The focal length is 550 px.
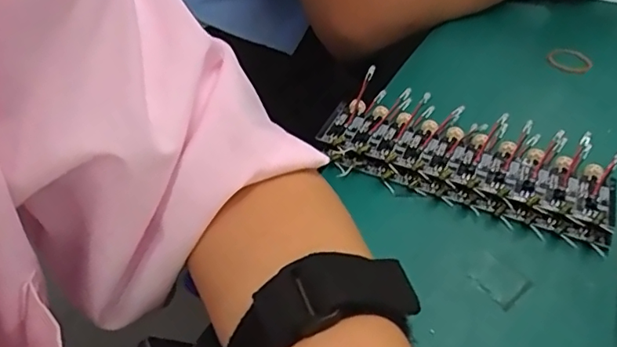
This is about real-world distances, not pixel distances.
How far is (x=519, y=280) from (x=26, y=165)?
0.733 ft

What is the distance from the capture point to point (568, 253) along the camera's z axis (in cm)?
27.9

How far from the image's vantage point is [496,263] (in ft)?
0.91

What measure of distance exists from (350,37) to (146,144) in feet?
1.07

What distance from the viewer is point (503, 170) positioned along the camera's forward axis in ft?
1.02

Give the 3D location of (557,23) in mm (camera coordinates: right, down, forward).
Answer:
(239, -143, 526)

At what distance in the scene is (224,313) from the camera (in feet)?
0.69

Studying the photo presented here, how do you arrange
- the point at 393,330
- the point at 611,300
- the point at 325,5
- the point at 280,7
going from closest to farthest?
the point at 393,330 < the point at 611,300 < the point at 325,5 < the point at 280,7

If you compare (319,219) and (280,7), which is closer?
(319,219)

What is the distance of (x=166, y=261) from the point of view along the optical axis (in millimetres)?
216

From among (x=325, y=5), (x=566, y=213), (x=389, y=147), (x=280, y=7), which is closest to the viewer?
(x=566, y=213)

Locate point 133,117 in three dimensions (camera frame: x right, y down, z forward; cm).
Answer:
(-5.9, -1.9, 18.5)

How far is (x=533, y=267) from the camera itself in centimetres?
27.6

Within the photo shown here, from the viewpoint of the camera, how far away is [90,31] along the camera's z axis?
0.18m

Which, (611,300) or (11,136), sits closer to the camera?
(11,136)

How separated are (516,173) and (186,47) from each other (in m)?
0.20

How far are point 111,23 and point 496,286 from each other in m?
0.20

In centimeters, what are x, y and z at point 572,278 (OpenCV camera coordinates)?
(12.9, 5.1, 26.9)

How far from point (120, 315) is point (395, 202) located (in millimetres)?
153

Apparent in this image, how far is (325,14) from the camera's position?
19.20 inches

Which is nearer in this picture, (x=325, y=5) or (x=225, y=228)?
(x=225, y=228)

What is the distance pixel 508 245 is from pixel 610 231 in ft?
0.16

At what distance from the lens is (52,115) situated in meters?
0.18
